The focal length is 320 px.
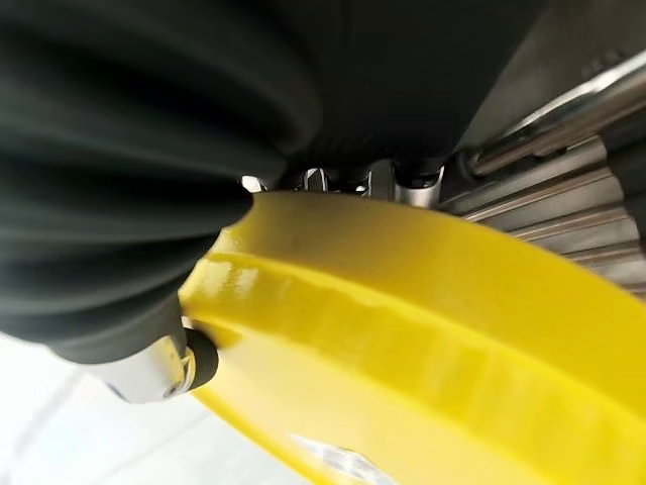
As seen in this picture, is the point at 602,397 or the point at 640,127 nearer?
the point at 602,397

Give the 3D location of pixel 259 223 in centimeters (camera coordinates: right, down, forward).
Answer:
(-1.4, -1.0, 9.6)

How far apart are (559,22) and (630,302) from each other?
0.07m

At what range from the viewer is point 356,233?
0.279 ft

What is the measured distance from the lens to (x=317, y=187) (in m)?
0.12

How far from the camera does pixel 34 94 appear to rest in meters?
0.04

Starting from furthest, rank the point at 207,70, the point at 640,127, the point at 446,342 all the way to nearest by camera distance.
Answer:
the point at 640,127 → the point at 446,342 → the point at 207,70

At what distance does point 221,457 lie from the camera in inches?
16.80

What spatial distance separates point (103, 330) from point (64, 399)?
390 millimetres

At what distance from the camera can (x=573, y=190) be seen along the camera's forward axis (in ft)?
0.41

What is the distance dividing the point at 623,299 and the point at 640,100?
5.6 centimetres

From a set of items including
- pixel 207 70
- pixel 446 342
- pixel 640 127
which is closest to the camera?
pixel 207 70

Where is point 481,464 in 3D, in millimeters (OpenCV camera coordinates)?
(48, 57, 88)

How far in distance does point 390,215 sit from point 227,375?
10.5cm

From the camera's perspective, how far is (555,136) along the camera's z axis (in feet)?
0.35

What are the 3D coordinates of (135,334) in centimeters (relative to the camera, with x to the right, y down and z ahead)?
(-4.1, 1.8, 7.6)

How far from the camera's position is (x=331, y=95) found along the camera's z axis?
6.4cm

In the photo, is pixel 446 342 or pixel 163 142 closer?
pixel 163 142

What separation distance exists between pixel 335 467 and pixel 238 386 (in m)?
0.10

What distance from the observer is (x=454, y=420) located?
0.228ft

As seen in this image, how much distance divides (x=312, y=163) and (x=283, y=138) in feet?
0.08

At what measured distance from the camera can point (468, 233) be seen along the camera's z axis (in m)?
0.08

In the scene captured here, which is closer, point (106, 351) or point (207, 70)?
point (207, 70)
